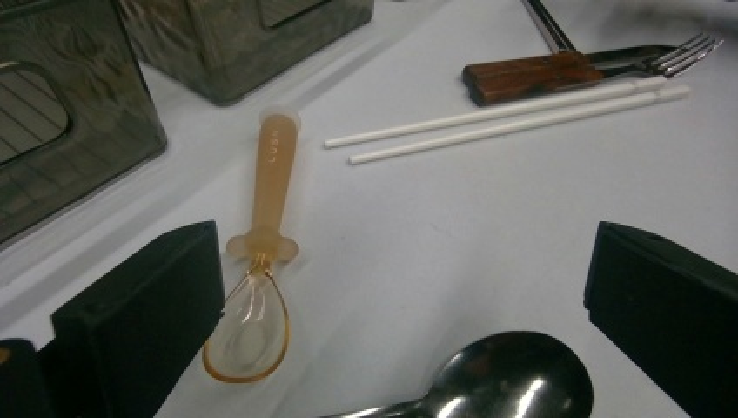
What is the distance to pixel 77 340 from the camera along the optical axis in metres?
0.052

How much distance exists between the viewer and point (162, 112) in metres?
0.205

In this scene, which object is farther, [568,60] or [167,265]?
[568,60]

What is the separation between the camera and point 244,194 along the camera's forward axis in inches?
6.92

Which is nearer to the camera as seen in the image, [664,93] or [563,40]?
[664,93]

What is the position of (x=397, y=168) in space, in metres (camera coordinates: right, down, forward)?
(0.015, -0.021, 0.195)

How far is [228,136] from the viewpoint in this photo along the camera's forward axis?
7.80 inches

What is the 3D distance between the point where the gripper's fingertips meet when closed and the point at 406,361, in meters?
0.053

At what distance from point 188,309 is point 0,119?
0.372ft

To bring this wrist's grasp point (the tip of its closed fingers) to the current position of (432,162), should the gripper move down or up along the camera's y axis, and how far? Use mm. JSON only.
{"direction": "up", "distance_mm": 32}

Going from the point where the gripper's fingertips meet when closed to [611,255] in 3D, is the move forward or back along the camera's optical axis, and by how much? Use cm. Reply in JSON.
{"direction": "back", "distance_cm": 3.6}

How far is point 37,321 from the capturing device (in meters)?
0.133

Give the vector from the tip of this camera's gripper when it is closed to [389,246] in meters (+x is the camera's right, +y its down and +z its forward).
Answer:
(-0.001, 0.009, 0.052)

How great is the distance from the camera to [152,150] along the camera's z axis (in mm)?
183

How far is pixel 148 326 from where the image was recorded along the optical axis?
0.206 feet

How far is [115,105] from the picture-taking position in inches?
6.12

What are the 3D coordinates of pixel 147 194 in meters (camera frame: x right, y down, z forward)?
(-0.101, -0.007, 0.171)

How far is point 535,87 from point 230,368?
0.228m

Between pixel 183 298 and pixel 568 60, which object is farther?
pixel 568 60

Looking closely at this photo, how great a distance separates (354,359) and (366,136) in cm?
11.5

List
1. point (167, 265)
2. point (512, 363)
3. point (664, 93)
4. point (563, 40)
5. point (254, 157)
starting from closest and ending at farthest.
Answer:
point (167, 265)
point (512, 363)
point (254, 157)
point (664, 93)
point (563, 40)

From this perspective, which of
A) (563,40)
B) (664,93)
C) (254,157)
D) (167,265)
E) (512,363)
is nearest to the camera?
(167,265)

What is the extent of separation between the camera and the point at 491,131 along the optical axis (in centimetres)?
21.6

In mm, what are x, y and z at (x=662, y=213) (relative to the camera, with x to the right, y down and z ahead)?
(150, 2, 192)

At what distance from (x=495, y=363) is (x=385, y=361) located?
0.038 m

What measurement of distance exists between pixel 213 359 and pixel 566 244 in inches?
6.14

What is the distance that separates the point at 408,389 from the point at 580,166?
0.155 m
